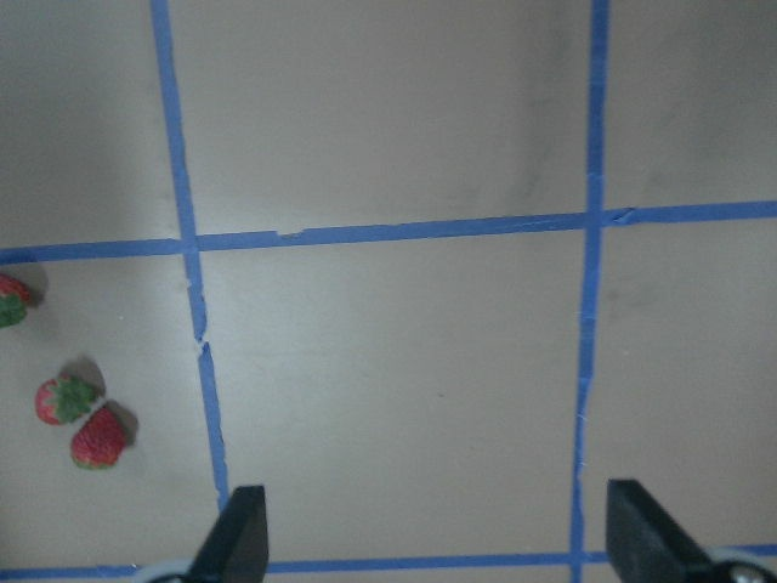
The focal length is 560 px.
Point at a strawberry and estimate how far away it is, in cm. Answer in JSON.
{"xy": [98, 443], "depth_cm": 35.7}
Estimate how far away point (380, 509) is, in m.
0.392
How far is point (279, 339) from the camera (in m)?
0.361
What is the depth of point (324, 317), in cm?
35.7
